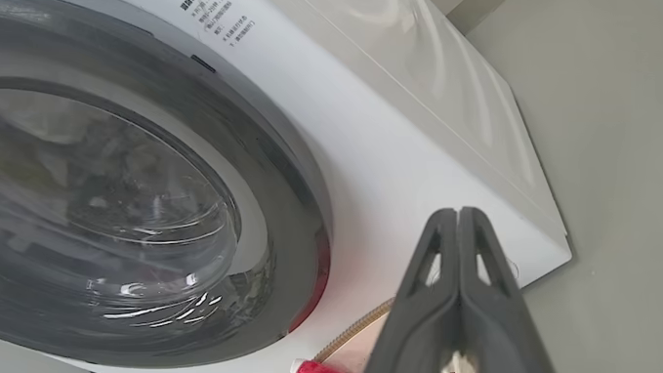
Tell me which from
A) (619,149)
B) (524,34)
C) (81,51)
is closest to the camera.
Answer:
(81,51)

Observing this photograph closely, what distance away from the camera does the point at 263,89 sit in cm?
39.2

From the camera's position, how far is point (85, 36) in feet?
1.121

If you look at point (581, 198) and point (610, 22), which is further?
point (610, 22)

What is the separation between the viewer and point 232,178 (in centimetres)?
42.7

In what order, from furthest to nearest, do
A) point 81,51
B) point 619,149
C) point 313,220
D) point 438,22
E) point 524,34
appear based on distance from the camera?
point 524,34 → point 438,22 → point 619,149 → point 313,220 → point 81,51

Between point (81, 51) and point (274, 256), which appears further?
point (274, 256)

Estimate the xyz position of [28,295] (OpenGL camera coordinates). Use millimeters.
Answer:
(-315, -114, -596)

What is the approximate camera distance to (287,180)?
0.406 meters

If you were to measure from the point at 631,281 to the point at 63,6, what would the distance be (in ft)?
1.727

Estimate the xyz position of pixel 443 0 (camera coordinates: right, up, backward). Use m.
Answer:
(0.242, 0.407, -1.002)

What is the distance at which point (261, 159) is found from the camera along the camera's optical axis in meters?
0.394

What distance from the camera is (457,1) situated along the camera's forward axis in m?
0.956

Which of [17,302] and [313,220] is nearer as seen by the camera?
[313,220]

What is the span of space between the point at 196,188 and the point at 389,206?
18.4 centimetres

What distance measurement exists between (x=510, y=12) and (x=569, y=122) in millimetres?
413

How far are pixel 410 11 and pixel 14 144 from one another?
428mm

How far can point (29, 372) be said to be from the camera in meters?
1.488

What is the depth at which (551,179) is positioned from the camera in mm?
604

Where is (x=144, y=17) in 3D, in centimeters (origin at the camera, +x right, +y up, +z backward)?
(-13.0, 12.0, -36.4)

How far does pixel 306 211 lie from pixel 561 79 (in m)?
0.497

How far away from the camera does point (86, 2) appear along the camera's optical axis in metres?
0.354

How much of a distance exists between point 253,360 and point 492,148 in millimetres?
407
